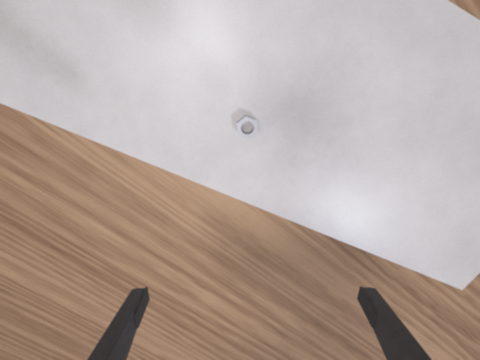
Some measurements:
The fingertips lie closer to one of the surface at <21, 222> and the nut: the nut.
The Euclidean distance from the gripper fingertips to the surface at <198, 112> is 14.6cm.
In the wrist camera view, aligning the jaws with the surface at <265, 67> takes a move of 1.3cm to the right and 9.4cm up.
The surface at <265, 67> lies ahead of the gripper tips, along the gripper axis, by 12.8cm.
